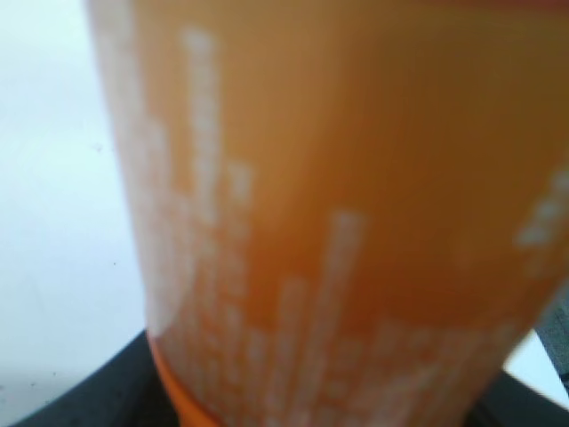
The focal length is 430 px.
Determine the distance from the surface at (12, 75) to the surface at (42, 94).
About 0.023 m.

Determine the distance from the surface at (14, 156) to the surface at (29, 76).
About 0.067 m.

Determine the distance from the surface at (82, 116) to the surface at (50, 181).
About 0.053 m.

